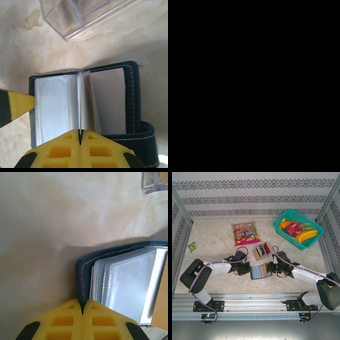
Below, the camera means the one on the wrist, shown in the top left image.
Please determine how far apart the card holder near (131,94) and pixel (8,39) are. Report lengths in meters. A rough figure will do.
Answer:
about 0.23 meters
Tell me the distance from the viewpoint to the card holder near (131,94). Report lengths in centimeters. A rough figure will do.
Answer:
about 12 centimeters
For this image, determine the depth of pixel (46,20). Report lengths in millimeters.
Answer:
about 184 millimeters
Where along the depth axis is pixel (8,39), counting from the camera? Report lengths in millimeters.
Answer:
about 241 millimeters
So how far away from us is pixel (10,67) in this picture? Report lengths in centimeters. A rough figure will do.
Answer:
about 24 centimeters
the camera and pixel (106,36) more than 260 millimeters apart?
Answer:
nope
